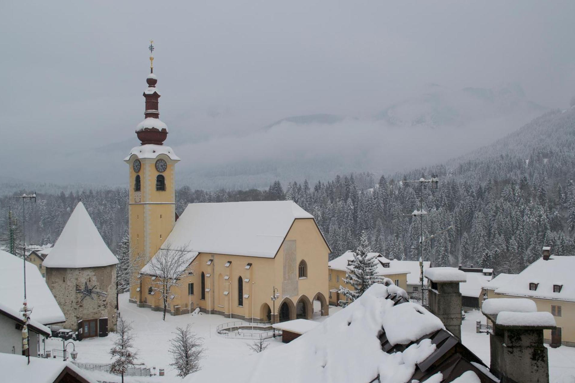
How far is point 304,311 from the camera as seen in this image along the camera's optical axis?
38795 millimetres

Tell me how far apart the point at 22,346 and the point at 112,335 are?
1711 cm

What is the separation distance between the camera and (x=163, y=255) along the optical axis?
135 ft

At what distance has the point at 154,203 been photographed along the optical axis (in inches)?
1748

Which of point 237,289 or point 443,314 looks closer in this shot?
point 443,314

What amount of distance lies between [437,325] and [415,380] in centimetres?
80

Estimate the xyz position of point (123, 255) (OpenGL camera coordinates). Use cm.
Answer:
(-2054, -799, -5572)

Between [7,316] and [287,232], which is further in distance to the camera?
[287,232]

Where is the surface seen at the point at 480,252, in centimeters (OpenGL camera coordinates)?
(3418, -1086, -7846)

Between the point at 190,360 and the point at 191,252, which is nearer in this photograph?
the point at 190,360

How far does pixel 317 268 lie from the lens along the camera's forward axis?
3885cm

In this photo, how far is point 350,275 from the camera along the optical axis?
4027 centimetres

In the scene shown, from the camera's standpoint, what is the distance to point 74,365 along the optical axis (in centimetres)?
632

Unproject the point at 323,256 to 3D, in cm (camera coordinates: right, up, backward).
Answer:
(324, -580, -3941)

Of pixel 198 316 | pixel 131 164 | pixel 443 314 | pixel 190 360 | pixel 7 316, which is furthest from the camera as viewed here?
pixel 131 164

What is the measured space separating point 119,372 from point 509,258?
72.0 m

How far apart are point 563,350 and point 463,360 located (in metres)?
36.6

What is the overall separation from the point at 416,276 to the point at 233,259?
1174 inches

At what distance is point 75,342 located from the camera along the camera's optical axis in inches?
1180

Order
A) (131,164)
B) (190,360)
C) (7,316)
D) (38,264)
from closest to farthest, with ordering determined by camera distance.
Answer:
(7,316), (190,360), (131,164), (38,264)

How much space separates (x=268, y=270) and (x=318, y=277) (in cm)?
533

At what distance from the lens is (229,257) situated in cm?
3862

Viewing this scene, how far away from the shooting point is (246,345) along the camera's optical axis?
28997 mm
